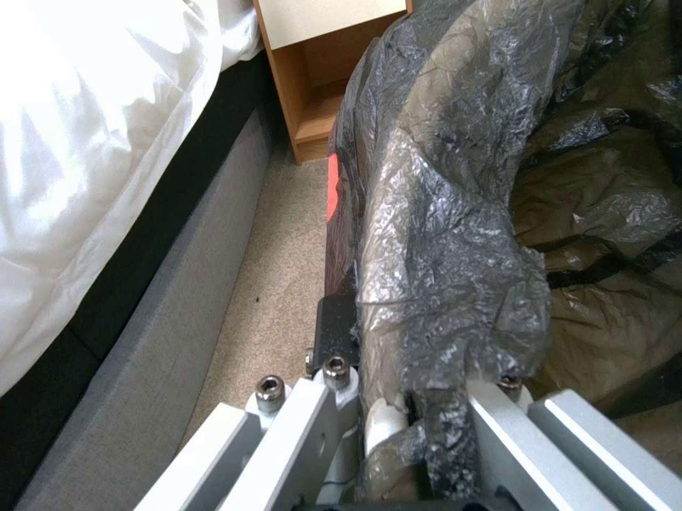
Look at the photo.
Q: How far into the scene is point (x=347, y=57), counting from the camera (cm)? Number only.
A: 104.5
Q: please estimate depth for point (x=130, y=372)
[cm] Number only.
A: 49.4
Q: how far away is point (x=40, y=82) from the camera in this shot
[cm] Number only.
A: 37.9
